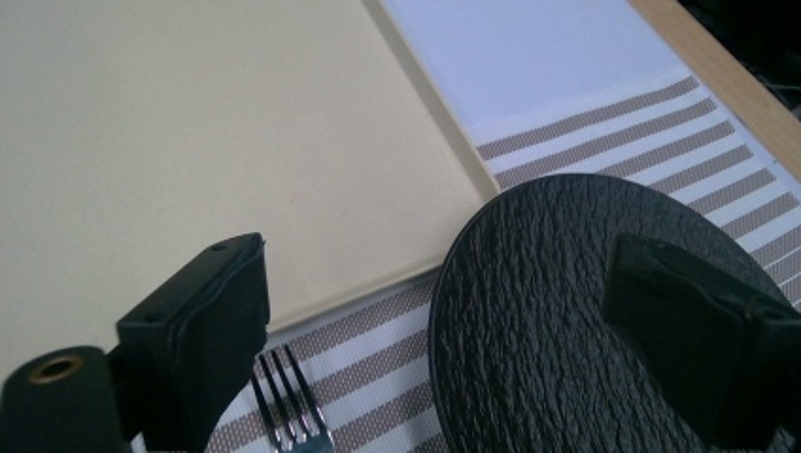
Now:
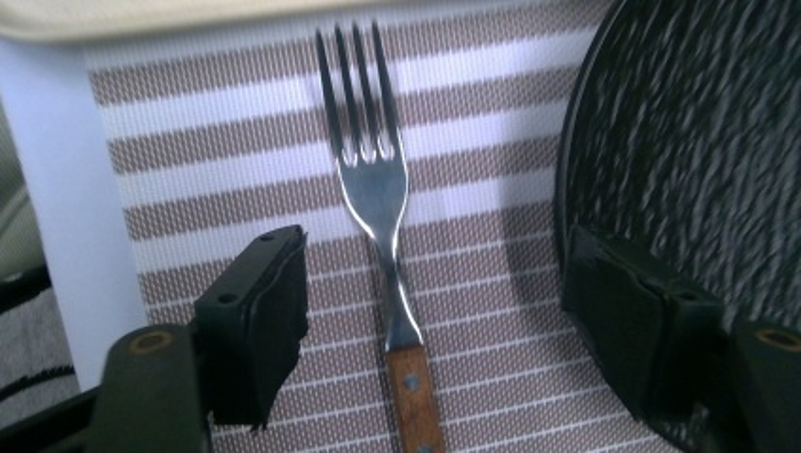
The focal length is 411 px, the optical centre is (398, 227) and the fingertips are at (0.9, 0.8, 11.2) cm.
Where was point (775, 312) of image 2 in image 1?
out of view
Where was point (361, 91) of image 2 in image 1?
[284, 388]
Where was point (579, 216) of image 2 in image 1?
[464, 438]
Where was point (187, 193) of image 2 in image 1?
out of view
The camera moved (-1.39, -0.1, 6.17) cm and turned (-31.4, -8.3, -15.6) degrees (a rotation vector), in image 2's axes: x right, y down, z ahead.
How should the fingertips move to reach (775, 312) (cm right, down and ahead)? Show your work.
Same point in image 1: out of view, so can't triangulate
Depth ≈ 15.0 cm
Right of the camera = (x - centre x) × depth / focal length = (775 - 398) × 15.0 / 411 = 13.8 cm
Down from the camera = (y - centre y) × depth / focal length = (312 - 227) × 15.0 / 411 = 3.1 cm
Offset = (right, down, depth) - fingertips = (13.8, 3.1, 15.0) - (0.9, 0.8, 11.2) = (12.9, 2.3, 3.8) cm
Is that point where the fingertips would close? no
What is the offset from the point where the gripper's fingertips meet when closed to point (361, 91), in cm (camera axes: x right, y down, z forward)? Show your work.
Same point in image 1: (284, 388)
Lens distortion: small
With the camera's turn undone = (284, 388) rotated by (31.4, 8.3, 15.6) degrees = (344, 129)
Parallax in y = 129 - 91 = 38 px
Pixels from centre = 129 - 227 = -98 px
Depth = (focal length × move down - pixels from centre × move ahead) / parallax = (411 × (-0.1) - (-98) × 6.17) / 38 = (-41.1 - (-604.66)) / 38 = 563.56 / 38 = 14.8 cm
Right of the camera = (x - centre x) × depth / focal length = (361 - 398) × 14.8 / 411 = -1.3 cm
Down from the camera = (y - centre y) × depth / focal length = (91 - 227) × 14.8 / 411 = -4.9 cm
Offset = (right, down, depth) - fingertips = (-1.3, -4.9, 14.8) - (0.9, 0.8, 11.2) = (-2.2, -5.7, 3.6) cm
Is that point where the fingertips would close? no
